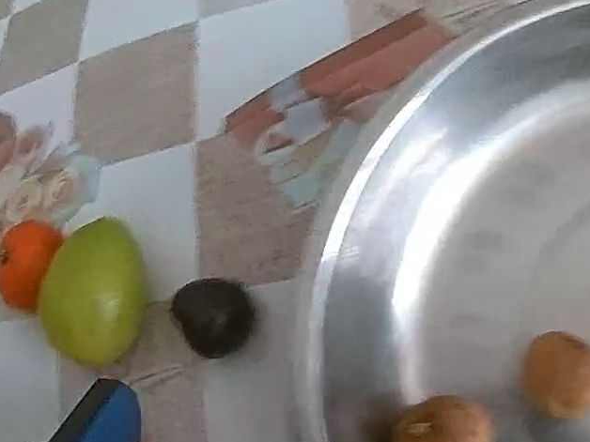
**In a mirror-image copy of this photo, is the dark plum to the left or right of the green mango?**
left

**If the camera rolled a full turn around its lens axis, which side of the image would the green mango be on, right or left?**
left

